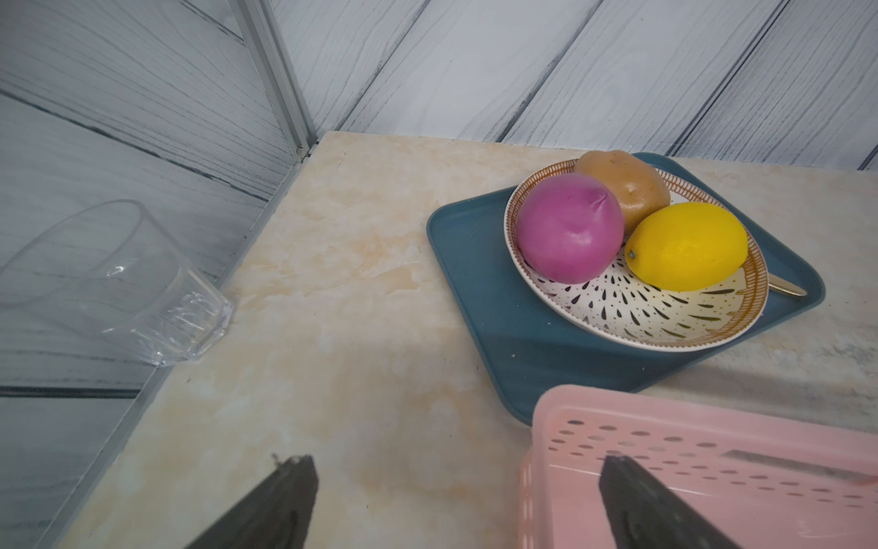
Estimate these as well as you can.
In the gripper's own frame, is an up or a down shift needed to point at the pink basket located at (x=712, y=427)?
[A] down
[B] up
[A] down
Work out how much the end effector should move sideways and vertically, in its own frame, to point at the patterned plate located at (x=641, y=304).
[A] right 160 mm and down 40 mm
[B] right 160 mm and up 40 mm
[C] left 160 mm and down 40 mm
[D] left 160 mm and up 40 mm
[A] right 160 mm and down 40 mm
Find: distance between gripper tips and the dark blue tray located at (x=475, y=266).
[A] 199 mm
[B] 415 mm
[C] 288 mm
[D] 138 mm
[A] 199 mm
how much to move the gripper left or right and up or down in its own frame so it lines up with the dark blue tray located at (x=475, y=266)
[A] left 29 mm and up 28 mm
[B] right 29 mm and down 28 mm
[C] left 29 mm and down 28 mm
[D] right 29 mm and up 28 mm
[B] right 29 mm and down 28 mm
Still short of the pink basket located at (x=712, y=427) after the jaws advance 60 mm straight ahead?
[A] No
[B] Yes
[A] No
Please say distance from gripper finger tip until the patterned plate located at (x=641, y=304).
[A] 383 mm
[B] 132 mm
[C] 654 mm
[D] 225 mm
[D] 225 mm
